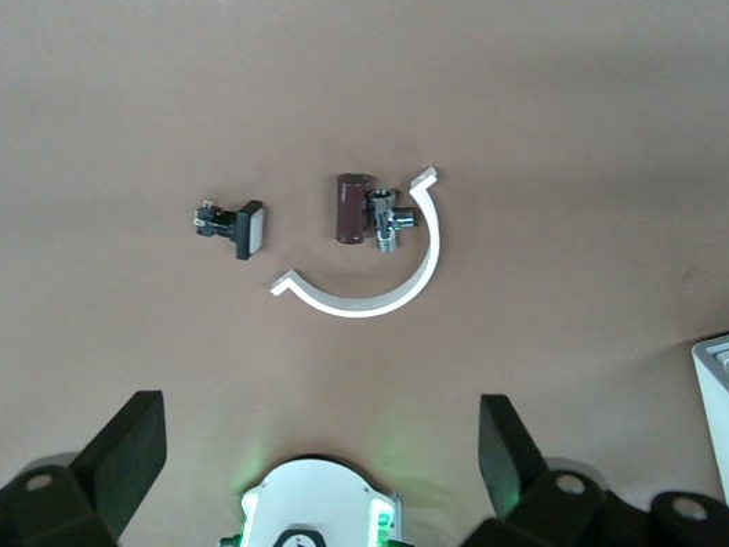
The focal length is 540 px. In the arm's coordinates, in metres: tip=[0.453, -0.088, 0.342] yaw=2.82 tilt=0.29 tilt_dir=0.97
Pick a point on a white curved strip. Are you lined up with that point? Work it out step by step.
White curved strip: at (355, 308)
Going straight down, the gripper lands at: (374, 153)
Gap right in the picture: about -0.019 m
Gap up in the picture: about -0.155 m
Picture right, in the arm's axes = (cos(yaw), sin(yaw)) = (cos(2.82), sin(2.82)) = (-0.949, 0.316)
Picture up, in the arm's axes = (-sin(yaw), cos(yaw)) = (-0.316, -0.949)
Move = gap right * picture right + gap up * picture up = -0.019 * (-0.949, 0.316) + (-0.155) * (-0.316, -0.949) = (0.067, 0.141) m
Goal = tip + move = (0.453, -0.088) + (0.067, 0.141) = (0.520, 0.053) m
Distance to move = sqrt(0.067^2 + 0.141^2) = 0.156 m
Lined up (within 0.02 m)? 0.156 >= 0.02, so no
